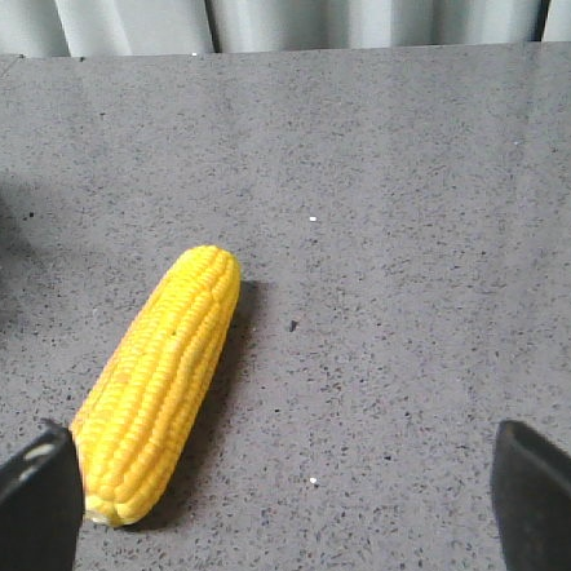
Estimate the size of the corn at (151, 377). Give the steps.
Real size ~ 15.2 cm
Edges: (91, 518), (208, 246)
Size in pixels = sqrt((208 - 91)**2 + (518 - 246)**2) = 296 px
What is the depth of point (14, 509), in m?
0.082
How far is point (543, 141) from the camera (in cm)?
46.0
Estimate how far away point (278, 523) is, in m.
0.280
